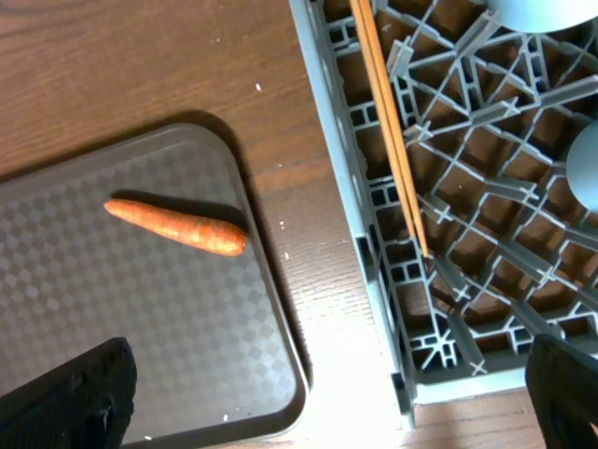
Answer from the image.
Centering the tool tip on the carrot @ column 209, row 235 calls for a sideways translation of 3.8 inches to the left.
Relative to the camera, the carrot sits at a depth of 13.7 inches.
